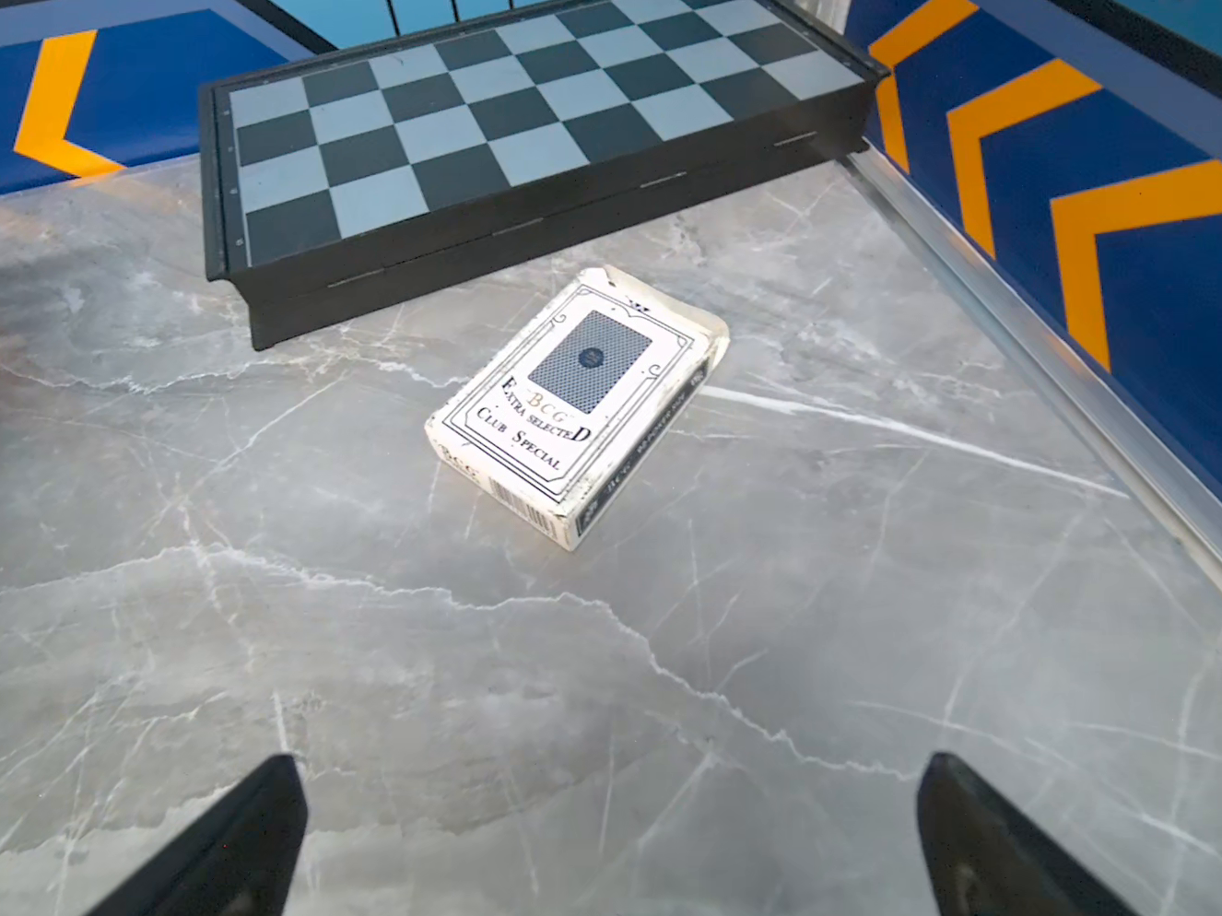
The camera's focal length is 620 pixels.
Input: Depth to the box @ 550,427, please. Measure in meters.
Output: Approximately 0.215 meters.
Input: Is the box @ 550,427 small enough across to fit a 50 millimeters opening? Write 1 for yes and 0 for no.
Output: 0
